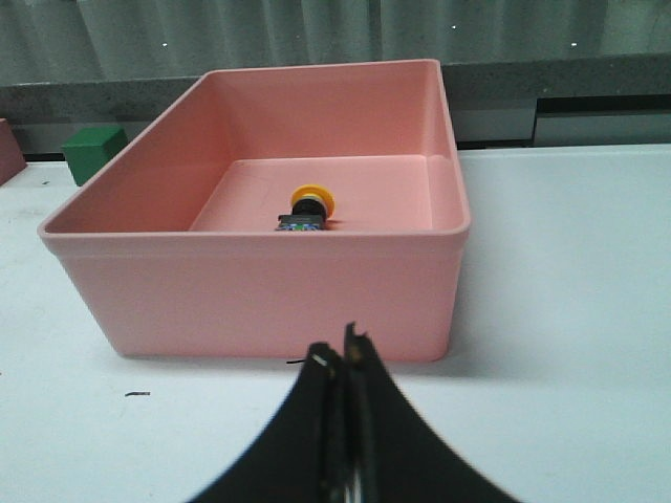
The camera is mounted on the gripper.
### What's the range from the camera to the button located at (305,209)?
16.7 in

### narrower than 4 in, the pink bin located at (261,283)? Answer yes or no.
no

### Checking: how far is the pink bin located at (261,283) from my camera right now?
11.5 in

